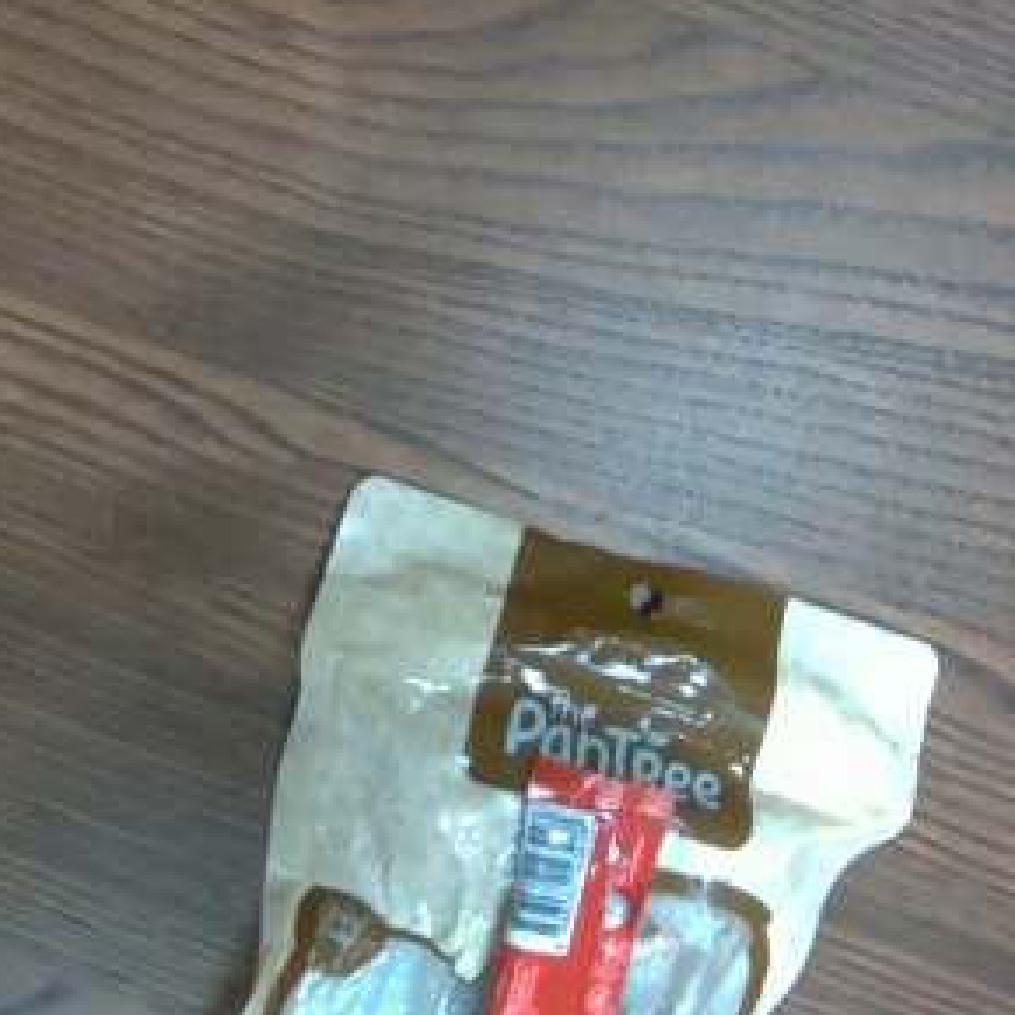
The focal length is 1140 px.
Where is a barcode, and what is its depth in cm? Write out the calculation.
Position in the image: (554, 831)
Edge pixels: (542, 948), (562, 806)
Span in pixels = √((562 - 542)² + (948 - 806)²) = 143 px
Real span ≈ 3.2 cm
Distance = focal length · real span / span in pixels = 1140 · 3.2 / 143 = 25.5 cm
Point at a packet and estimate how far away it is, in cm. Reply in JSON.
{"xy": [509, 645], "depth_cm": 27.0}
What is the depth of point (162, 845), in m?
0.29
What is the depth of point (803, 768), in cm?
27.3
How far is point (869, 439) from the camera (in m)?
0.29
